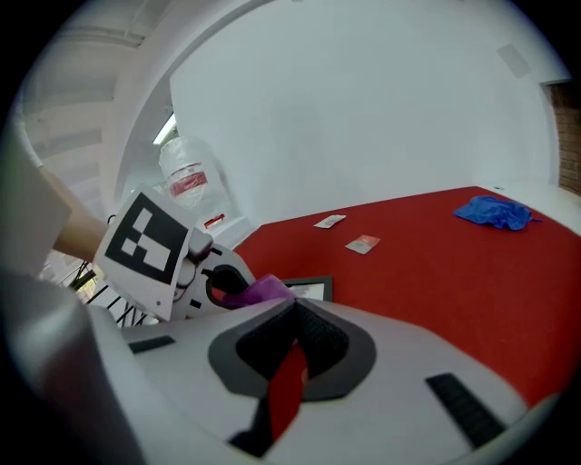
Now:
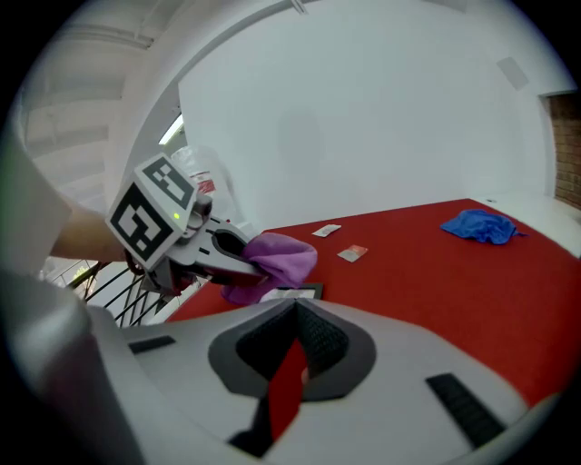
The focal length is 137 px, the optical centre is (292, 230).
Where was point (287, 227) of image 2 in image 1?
[286, 220]
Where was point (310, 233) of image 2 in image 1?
[311, 225]
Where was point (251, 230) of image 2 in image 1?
[247, 225]
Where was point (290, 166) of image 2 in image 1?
[288, 154]
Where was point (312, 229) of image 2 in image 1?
[314, 220]
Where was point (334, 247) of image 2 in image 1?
[341, 238]
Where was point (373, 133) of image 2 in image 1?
[376, 117]
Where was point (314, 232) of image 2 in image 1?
[316, 224]
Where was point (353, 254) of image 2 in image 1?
[364, 245]
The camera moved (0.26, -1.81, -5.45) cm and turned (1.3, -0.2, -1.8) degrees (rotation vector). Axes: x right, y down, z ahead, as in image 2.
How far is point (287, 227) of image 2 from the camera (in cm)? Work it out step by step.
Match in image 1: (286, 220)
Lens distortion: small
Corrected for the turn = (286, 220) rotated by (-1.3, 0.2, 1.8) degrees = (287, 223)
Shift in y = 223 - 227 = -4 px, too small to triangulate
Depth by eye ≈ 76.6 cm
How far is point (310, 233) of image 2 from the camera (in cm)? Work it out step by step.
Match in image 1: (311, 225)
Lens distortion: small
Corrected for the turn = (311, 225) rotated by (-1.3, 0.2, 1.8) degrees = (312, 229)
Shift in y = 229 - 233 = -4 px, too small to triangulate
Depth by eye ≈ 59.3 cm
